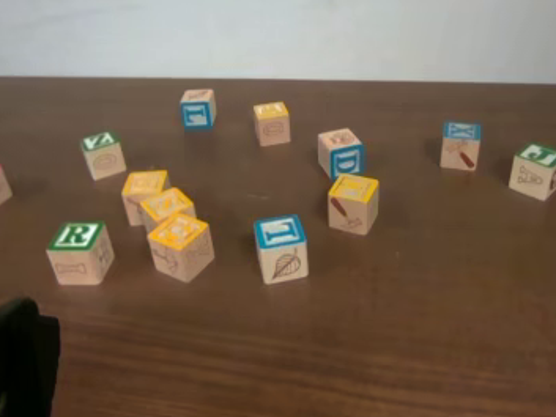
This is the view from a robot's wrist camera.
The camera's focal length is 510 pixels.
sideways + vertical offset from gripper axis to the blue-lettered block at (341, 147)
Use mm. Right by 38 mm, down by 112 mm.
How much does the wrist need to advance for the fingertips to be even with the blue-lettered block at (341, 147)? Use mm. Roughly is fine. 321 mm.
